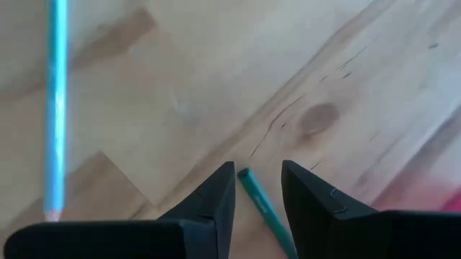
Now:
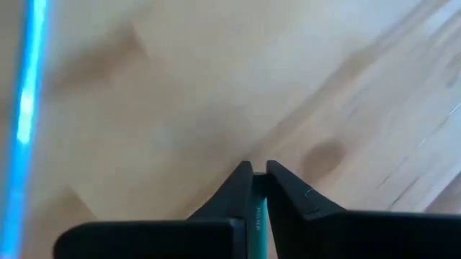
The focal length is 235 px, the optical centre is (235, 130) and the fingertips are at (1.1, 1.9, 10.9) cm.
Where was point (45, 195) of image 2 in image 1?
[82, 158]
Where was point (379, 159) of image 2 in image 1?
[368, 118]
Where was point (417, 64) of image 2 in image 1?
[403, 29]
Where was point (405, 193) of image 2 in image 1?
[391, 147]
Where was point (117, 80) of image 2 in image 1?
[134, 54]
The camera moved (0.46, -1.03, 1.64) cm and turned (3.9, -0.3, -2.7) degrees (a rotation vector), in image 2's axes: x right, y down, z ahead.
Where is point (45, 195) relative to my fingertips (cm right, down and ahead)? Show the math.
In image 1: (82, 158)
Lens distortion: small
With the camera's turn undone = (82, 158) rotated by (-3.9, 0.3, 2.7) degrees = (81, 167)
Parallax in x = 81 − 45 = 36 px
Pixels from centre = 81 − 235 = -154 px
Depth = (focal length × move right − pixels from centre × move ahead) / parallax = (235 × 0.46 − (-154) × 1.64) / 36 = (108.1 − (-252.56)) / 36 = 360.66 / 36 = 10.0 cm
Right of the camera = (x − centre x) × depth / focal length = (45 − 235) × 10.0 / 235 = -8.1 cm
Down from the camera = (y − centre y) × depth / focal length = (195 − 130) × 10.0 / 235 = 2.8 cm
Offset = (right, down, depth) − fingertips = (-8.1, 2.8, 10.0) − (1.1, 1.9, 10.9) = (-9.2, 0.9, -0.9) cm
Would the fingertips close on that exact spot? no
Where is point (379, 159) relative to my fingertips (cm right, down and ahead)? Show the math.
In image 1: (368, 118)
Lens distortion: small
With the camera's turn undone = (368, 118) rotated by (-3.9, 0.3, 2.7) degrees = (370, 140)
Parallax in y = 140 − 159 = -19 px
Pixels from centre = 140 − 130 = 10 px
Depth = (focal length × move down − pixels from centre × move ahead) / parallax = (235 × (-1.03) − 10 × 1.64) / (-19) = (-242.05 − 16.4) / (-19) = -258.45 / (-19) = 13.6 cm
Right of the camera = (x − centre x) × depth / focal length = (379 − 235) × 13.6 / 235 = 8.3 cm
Down from the camera = (y − centre y) × depth / focal length = (159 − 130) × 13.6 / 235 = 1.7 cm
Offset = (right, down, depth) − fingertips = (8.3, 1.7, 13.6) − (1.1, 1.9, 10.9) = (7.2, -0.2, 2.7) cm
Would the fingertips close on that exact spot? no
